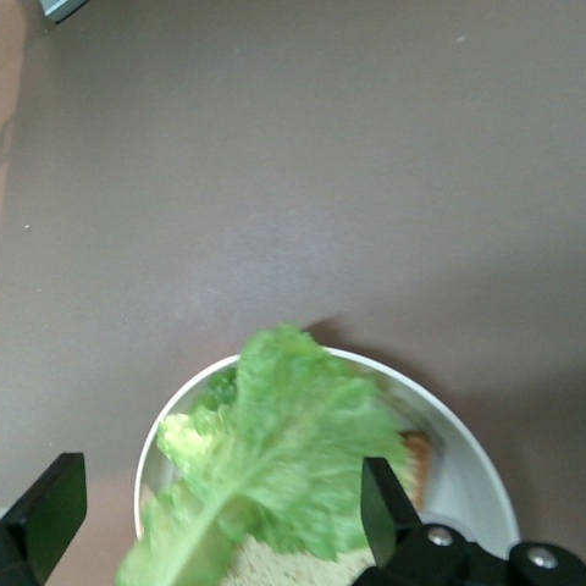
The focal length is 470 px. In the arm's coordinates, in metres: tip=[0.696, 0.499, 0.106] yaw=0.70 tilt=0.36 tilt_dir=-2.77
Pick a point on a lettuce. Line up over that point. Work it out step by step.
Lettuce: pixel (269, 451)
Spot straight below the gripper: (279, 420)
Error right in the image ~ -0.005 m
Error up in the image ~ -0.015 m
Image right, in the arm's axes = (cos(yaw), sin(yaw)) = (cos(0.70), sin(0.70)) = (0.765, 0.644)
Image up, in the arm's axes = (-sin(yaw), cos(yaw)) = (-0.644, 0.765)
Move = error right * image right + error up * image up = -0.005 * (0.765, 0.644) + (-0.015) * (-0.644, 0.765) = (0.006, -0.015) m
Target = tip + move = (0.696, 0.499) + (0.006, -0.015) = (0.702, 0.484) m
Distance to move = sqrt(0.006**2 + (-0.015)**2) = 0.016 m
Lined up already (within 0.02 m)? 0.016 < 0.02, so yes
